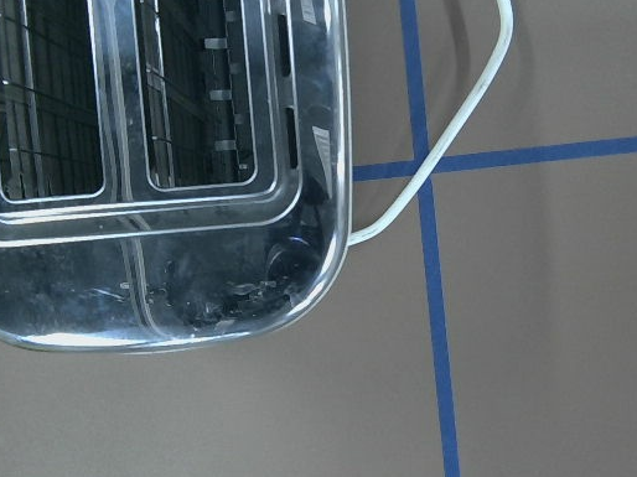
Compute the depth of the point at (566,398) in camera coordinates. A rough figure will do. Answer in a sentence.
Along the camera's viewing axis, the point at (566,398) is 38 centimetres out.
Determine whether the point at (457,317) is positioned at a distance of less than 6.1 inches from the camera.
no
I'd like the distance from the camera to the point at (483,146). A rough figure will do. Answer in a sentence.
The distance between the lens and the point at (483,146) is 37 centimetres.
